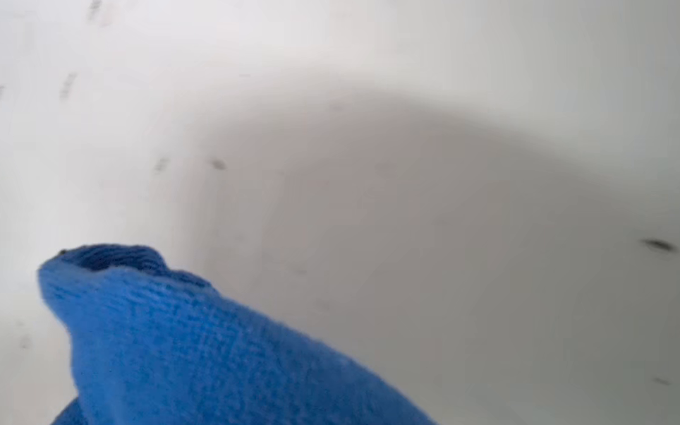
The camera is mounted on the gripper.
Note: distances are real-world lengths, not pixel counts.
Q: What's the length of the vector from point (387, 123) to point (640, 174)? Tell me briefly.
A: I'd say 7.6 centimeters.
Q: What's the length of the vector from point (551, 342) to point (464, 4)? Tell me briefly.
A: I'd say 11.2 centimeters.
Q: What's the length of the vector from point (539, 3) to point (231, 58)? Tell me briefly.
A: I'd say 10.8 centimeters.
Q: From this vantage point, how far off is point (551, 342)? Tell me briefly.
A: The camera is 16.4 centimeters from point (551, 342).
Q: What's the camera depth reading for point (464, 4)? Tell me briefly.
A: Roughly 19.6 centimeters.
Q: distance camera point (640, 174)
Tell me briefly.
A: It's about 17.7 centimeters away.
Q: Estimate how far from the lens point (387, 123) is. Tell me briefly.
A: Somewhere near 18.6 centimeters.
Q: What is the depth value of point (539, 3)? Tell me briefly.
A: It's 19.4 centimeters away.
